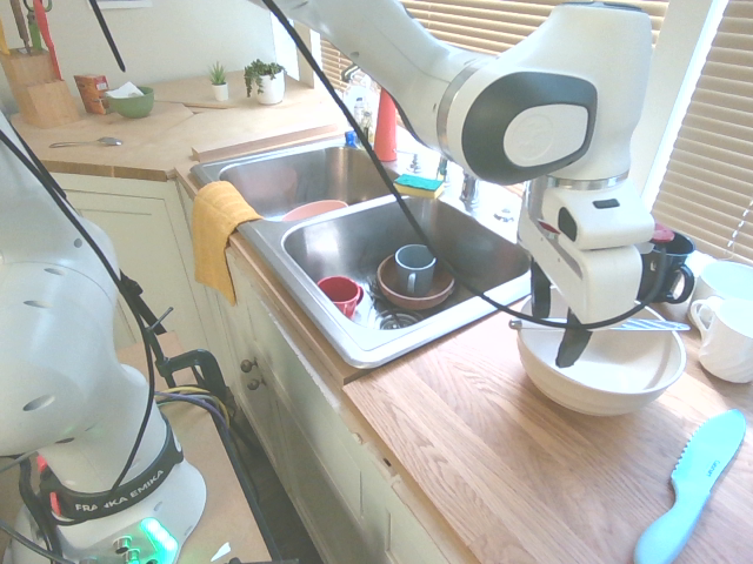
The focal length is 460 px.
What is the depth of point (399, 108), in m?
0.45
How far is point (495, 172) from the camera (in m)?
0.36
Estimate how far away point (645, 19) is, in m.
0.34
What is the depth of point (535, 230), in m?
0.51
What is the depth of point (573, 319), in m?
0.46
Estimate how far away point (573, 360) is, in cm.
50.0
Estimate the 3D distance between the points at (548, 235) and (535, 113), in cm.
18.1
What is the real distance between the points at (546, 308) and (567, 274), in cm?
13.8
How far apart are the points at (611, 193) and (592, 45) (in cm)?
12.2
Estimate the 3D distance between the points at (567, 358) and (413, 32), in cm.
36.1
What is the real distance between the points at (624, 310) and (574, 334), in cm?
7.5
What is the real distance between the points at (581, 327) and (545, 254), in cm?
8.5
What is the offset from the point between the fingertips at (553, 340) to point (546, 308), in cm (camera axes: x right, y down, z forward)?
0.0, -3.6, 2.4
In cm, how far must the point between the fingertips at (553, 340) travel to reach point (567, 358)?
5.3
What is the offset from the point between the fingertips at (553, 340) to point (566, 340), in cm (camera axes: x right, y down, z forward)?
-1.1, -0.8, -6.5
